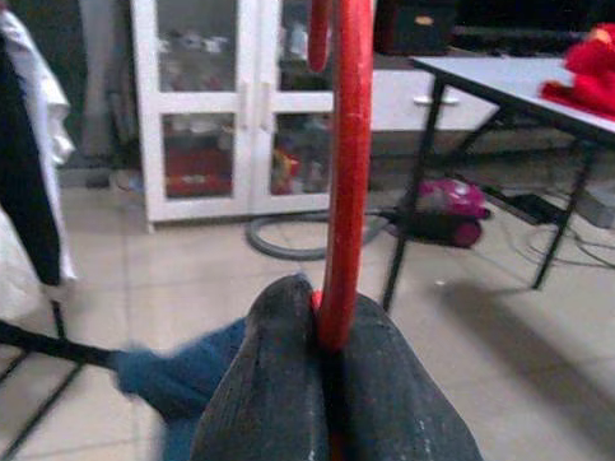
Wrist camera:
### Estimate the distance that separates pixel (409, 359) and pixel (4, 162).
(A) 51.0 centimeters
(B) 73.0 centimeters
B

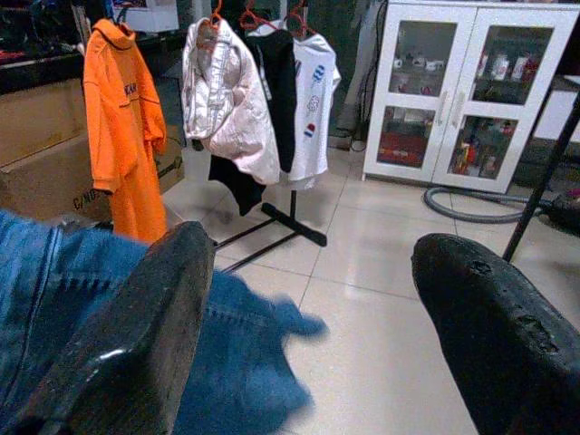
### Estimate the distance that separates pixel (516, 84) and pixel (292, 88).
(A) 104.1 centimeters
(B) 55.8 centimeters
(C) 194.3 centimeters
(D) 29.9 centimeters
A

